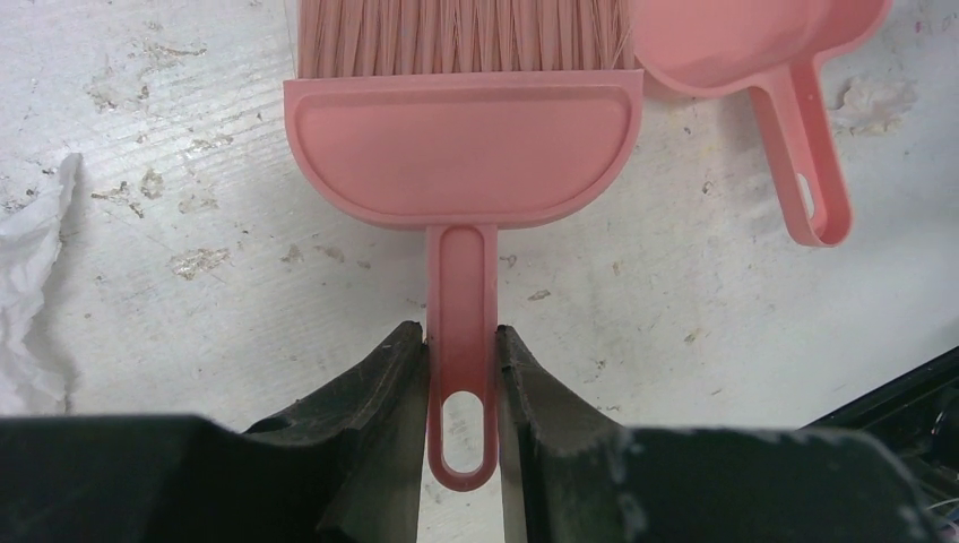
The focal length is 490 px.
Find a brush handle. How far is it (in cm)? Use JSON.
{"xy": [460, 246], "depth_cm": 15.8}
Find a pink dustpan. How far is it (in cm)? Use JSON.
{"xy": [720, 48], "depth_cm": 23.2}
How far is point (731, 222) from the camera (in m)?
0.26
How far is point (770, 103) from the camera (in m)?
0.21
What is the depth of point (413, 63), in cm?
16.6
